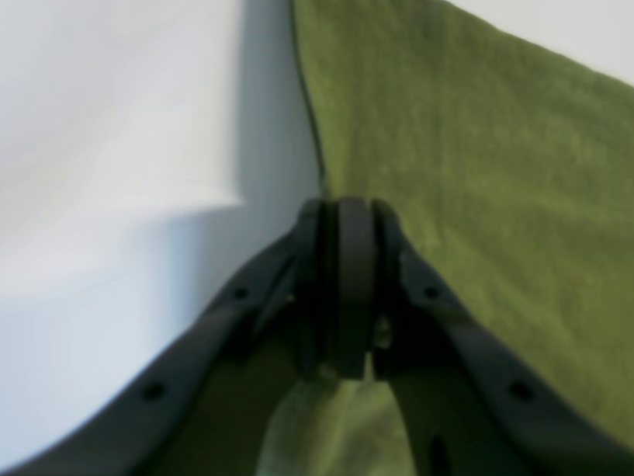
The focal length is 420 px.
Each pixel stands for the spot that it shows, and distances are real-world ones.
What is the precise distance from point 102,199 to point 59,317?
2.9 cm

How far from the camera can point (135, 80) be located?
11.0 centimetres

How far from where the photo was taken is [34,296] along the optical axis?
0.10 m

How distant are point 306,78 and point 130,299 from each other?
0.248 ft

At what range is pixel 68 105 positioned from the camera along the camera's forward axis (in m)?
0.10

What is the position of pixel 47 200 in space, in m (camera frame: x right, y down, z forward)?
(-0.061, -0.008, 0.100)

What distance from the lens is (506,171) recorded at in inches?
5.67

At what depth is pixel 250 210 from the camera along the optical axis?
114 millimetres

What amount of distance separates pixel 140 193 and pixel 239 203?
24 millimetres

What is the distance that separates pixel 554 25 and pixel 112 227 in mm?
168

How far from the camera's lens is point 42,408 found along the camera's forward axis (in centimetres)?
9.4

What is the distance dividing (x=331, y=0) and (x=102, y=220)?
0.09 meters

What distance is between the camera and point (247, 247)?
0.11 metres

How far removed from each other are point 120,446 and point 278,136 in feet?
0.28

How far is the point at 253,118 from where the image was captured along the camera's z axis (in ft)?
0.39

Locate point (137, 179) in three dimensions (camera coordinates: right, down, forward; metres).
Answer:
(-0.044, -0.014, 0.106)

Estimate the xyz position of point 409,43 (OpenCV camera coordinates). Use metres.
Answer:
(0.029, -0.061, 0.133)

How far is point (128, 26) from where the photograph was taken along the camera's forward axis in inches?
4.37
